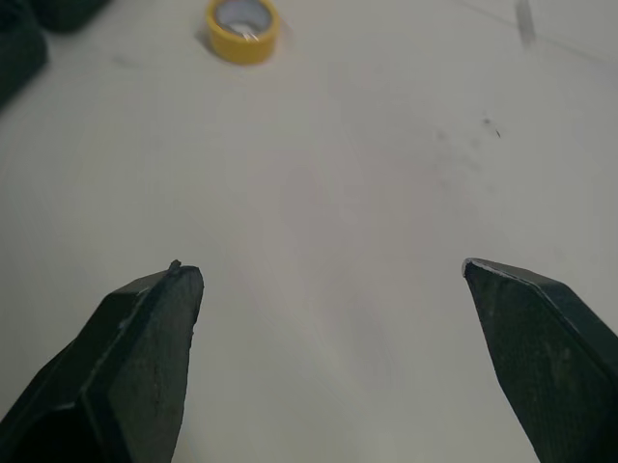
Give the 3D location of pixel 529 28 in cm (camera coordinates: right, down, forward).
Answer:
(18.2, -16.5, 30.8)

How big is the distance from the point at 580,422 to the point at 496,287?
32 millimetres

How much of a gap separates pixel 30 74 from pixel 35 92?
10mm

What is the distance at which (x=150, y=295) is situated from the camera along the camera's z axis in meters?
0.072

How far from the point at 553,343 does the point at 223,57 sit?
0.778ft

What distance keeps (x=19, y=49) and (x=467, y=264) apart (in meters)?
0.242

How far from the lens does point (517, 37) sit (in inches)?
11.86

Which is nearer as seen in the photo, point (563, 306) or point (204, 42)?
point (563, 306)

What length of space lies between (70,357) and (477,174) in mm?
239

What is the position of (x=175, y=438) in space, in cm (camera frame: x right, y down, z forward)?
(-2.6, 4.2, 7.6)

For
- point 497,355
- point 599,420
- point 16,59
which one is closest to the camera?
point 599,420

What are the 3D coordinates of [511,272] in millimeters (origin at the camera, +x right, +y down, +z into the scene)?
(45, 9, 83)

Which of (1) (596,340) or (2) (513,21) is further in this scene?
(2) (513,21)

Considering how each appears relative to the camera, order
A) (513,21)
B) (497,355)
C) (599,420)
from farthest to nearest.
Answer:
(513,21), (497,355), (599,420)

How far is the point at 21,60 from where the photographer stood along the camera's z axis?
0.203m

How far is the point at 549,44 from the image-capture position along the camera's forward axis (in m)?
0.305

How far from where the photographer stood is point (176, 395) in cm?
7.8

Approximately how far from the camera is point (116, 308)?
0.223 feet

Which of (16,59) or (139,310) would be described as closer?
(139,310)

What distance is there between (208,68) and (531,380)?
0.233 m

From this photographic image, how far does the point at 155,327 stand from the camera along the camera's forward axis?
0.069 meters

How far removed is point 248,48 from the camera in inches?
9.35

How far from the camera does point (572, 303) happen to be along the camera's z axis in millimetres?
67
